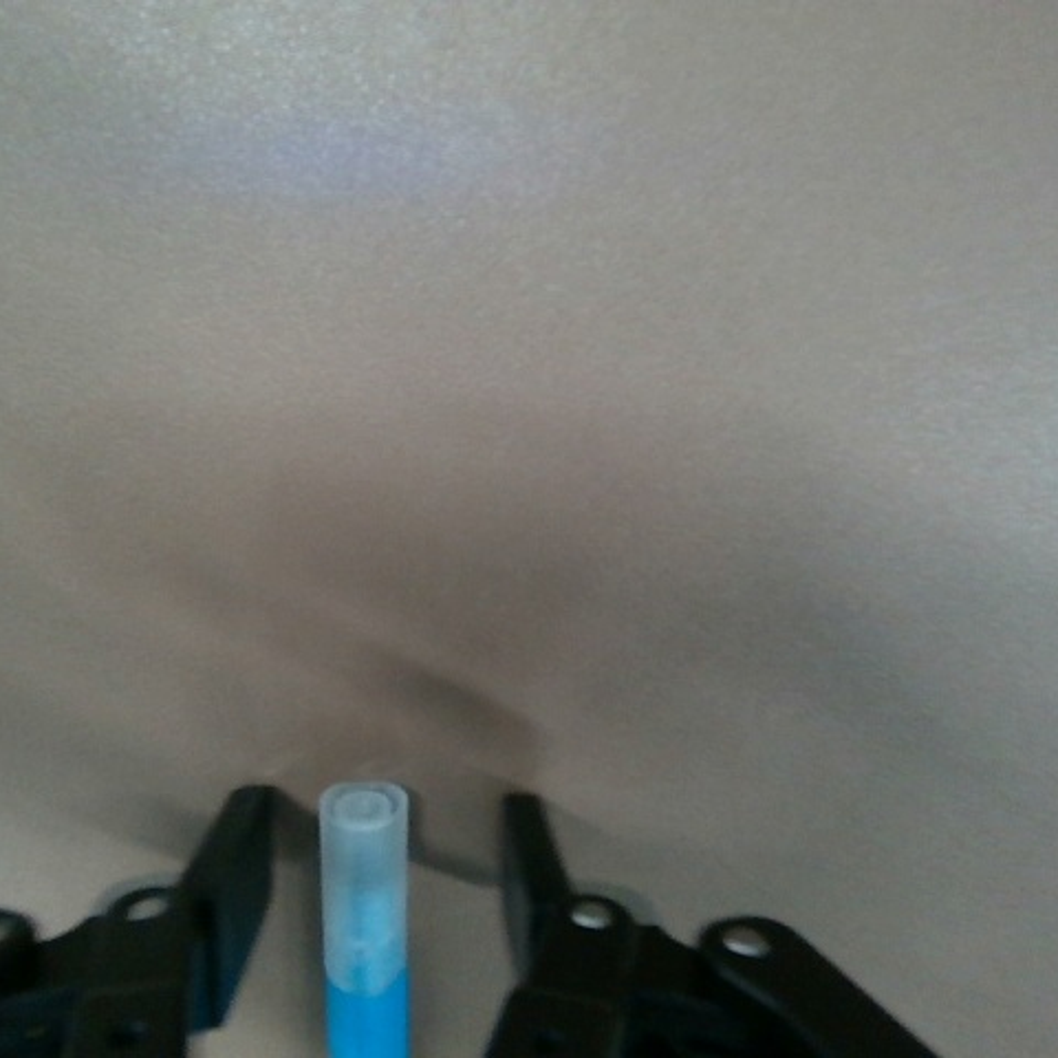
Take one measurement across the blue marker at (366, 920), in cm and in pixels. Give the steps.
Physical size ≈ 1.4 cm
Opposite edges: (325, 920), (404, 920)
Size in the image = 404 - 325 = 79 px
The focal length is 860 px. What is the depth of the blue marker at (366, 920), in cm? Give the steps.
Distance from the camera = focal length * physical size / size in the image = 860 * 1.4 / 79 = 15.2 cm
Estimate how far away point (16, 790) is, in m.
0.157
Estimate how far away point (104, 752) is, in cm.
15.4
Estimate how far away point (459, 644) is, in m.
0.146
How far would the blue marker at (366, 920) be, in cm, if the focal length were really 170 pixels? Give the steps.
Distance from the camera = focal length * physical size / size in the image = 170 * 1.4 / 79 = 3.0 cm
